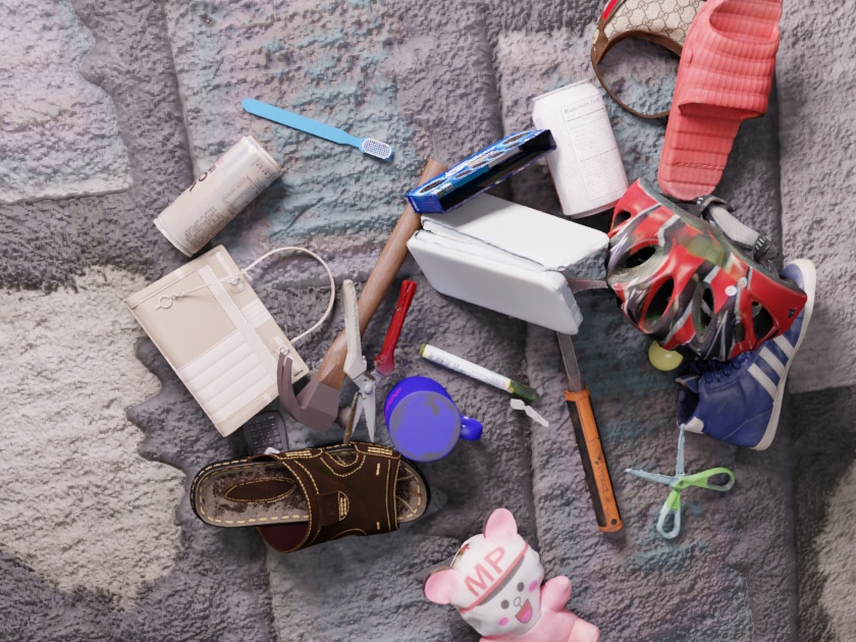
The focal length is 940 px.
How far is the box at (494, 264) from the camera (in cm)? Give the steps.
Edge pixels: (406, 244), (576, 301)
Physical size across the line of sight ≈ 18.8 cm
Size in pixels = √((576 - 406)² + (301 - 244)²) = 179 px
Depth = focal length × physical size / size in pixels = 940 × 18.8 / 179 = 98.7 cm
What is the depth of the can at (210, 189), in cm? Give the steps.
Edge pixels: (169, 242), (266, 150)
Physical size across the line of sight ≈ 14.0 cm
Size in pixels = √((266 - 169)² + (242 - 150)²) = 134 px
Depth = focal length × physical size / size in pixels = 940 × 14.0 / 134 = 98.2 cm
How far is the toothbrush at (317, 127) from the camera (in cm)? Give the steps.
Edge pixels: (241, 101), (393, 155)
Physical size across the line of sight ≈ 17.3 cm
Size in pixels = √((393 - 241)² + (155 - 101)²) = 161 px
Depth = focal length × physical size / size in pixels = 940 × 17.3 / 161 = 101.0 cm
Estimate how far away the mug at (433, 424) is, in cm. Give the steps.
Edge pixels: (405, 377), (472, 441)
Physical size across the line of sight ≈ 10.3 cm
Size in pixels = √((472 - 405)² + (441 - 377)²) = 93 px
Depth = focal length × physical size / size in pixels = 940 × 10.3 / 93 = 104.1 cm
